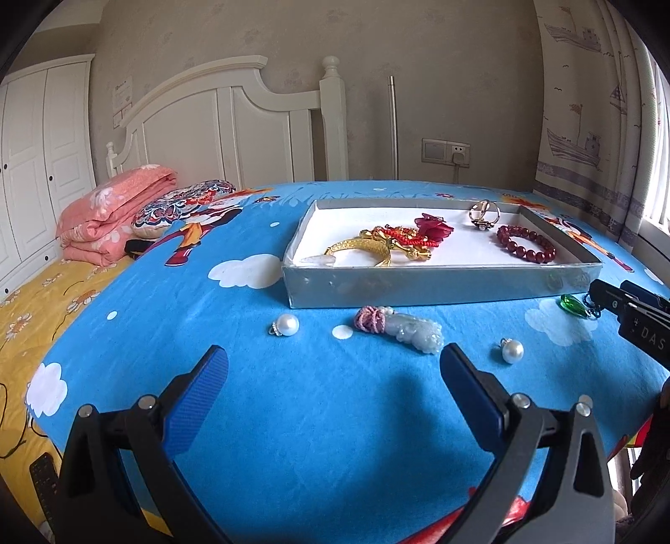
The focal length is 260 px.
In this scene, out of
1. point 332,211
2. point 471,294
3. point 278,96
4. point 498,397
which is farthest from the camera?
point 278,96

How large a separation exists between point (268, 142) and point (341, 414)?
3.154 ft

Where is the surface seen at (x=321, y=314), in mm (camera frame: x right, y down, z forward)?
(-8, 26, 171)

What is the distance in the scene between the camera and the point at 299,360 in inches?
5.41

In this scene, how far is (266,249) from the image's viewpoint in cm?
26.4

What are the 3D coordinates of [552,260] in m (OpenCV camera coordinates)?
(0.237, -0.016, 0.206)

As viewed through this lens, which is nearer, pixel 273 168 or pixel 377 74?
pixel 377 74

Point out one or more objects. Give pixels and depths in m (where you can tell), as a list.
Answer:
- grey tray (419, 287): 0.161 m
- blue sheet (335, 419): 0.105 m
- jade carving (413, 331): 0.136 m
- gold bangle (360, 247)

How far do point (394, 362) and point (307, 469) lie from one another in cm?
7.3

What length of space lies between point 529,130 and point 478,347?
95.5 cm

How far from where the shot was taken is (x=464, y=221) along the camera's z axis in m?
0.295

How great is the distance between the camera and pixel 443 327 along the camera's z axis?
0.152 meters

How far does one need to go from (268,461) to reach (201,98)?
1213 millimetres

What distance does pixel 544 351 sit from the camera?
11.9 cm

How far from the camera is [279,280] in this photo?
0.689ft

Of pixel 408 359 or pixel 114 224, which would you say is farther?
pixel 114 224

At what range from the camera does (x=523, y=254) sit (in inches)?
8.27

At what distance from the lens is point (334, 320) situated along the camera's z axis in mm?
165
